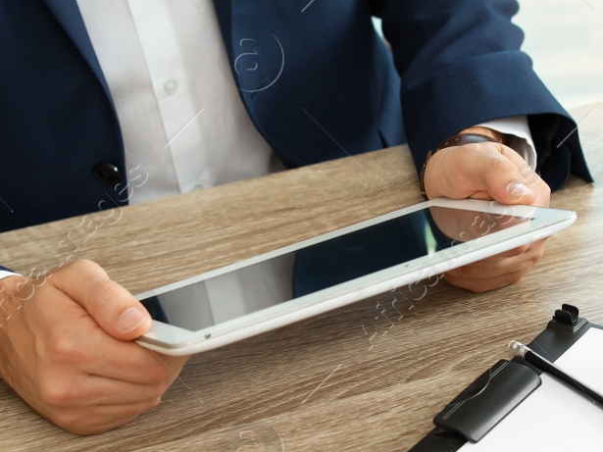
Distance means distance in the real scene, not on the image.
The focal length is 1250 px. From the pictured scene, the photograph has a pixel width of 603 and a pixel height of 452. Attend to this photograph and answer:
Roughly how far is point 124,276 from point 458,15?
21.0 inches

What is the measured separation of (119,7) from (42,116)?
0.53 feet

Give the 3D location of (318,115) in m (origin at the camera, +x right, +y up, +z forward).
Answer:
(0.02, 0.15, 1.68)

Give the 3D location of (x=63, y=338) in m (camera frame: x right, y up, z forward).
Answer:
(-0.20, -0.09, 1.06)

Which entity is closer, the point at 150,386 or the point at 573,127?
the point at 150,386

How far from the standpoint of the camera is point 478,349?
3.61 ft

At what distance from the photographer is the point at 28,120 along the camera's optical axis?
1.57 metres

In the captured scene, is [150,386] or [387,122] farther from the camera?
[387,122]

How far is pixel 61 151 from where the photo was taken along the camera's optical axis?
62.9 inches

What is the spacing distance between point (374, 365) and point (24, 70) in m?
0.65

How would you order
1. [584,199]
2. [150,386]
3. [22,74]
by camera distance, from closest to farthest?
[150,386] → [584,199] → [22,74]

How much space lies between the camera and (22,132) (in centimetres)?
158

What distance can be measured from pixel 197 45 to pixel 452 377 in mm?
707

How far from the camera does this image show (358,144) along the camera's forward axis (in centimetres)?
175

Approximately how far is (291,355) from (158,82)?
583 millimetres

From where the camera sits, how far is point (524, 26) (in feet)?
12.5

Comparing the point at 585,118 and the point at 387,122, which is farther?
the point at 387,122

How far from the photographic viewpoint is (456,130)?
135cm

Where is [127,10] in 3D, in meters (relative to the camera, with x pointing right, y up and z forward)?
(-0.21, 0.26, 1.57)

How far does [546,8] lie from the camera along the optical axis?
387 centimetres

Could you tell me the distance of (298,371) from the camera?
3.67 ft

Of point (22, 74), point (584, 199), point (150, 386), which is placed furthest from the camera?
point (22, 74)

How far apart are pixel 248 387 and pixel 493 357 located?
0.22 metres
